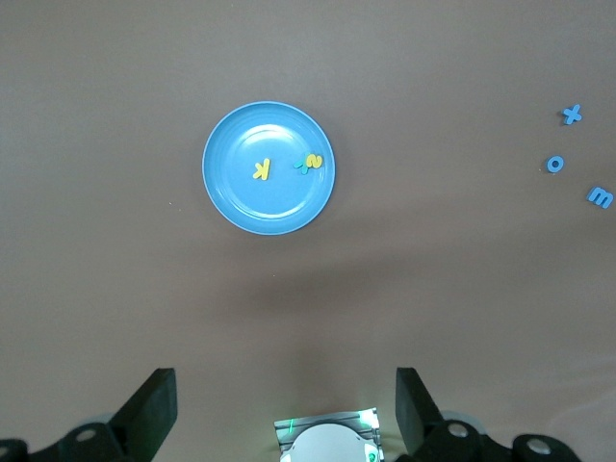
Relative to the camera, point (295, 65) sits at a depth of 54 centimetres.
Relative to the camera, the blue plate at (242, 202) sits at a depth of 59 centimetres.
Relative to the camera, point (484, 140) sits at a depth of 57 centimetres.
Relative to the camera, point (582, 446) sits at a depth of 71 centimetres.
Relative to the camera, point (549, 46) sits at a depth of 54 centimetres.
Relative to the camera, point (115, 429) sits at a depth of 11 centimetres.
